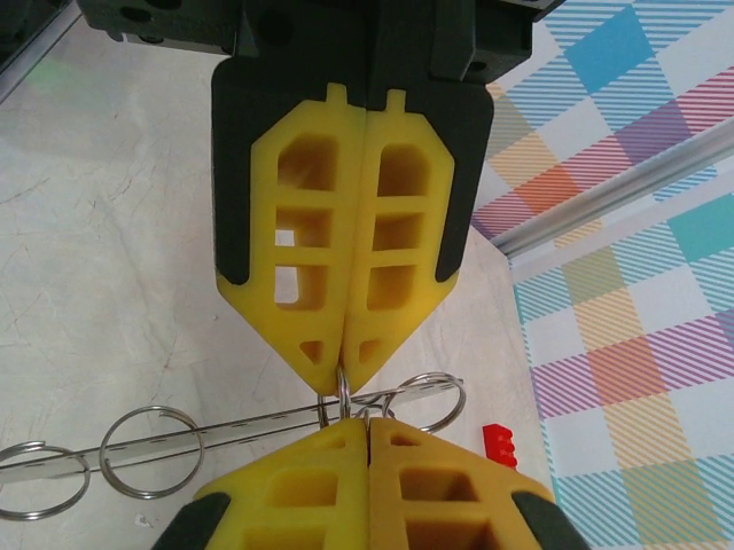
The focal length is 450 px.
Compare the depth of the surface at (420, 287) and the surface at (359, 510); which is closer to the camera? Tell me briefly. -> The surface at (359, 510) is closer to the camera.
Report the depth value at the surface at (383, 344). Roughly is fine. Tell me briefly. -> It's roughly 10 cm from the lens.
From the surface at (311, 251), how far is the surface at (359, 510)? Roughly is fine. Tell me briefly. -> Straight line: 5 cm.
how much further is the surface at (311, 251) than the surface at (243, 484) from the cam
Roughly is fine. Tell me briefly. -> Around 2 cm deeper.
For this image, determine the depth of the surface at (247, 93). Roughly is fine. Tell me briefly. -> Roughly 8 cm.
